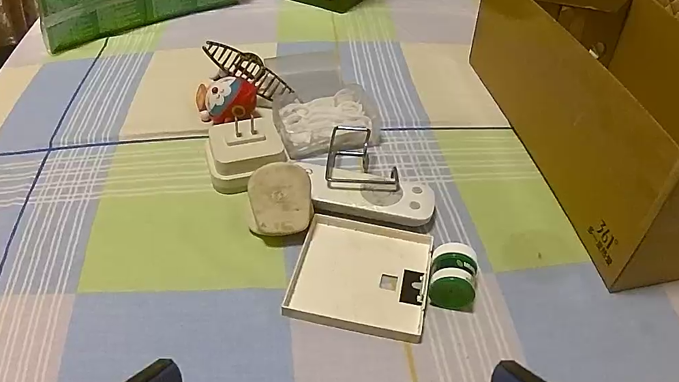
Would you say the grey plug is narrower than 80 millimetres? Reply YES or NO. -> YES.
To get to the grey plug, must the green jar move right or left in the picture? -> Left.
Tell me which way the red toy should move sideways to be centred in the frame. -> Right.
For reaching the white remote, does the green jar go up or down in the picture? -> Up.
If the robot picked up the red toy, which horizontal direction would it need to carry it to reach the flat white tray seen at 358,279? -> Right.
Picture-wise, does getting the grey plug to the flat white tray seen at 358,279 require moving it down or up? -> Down.
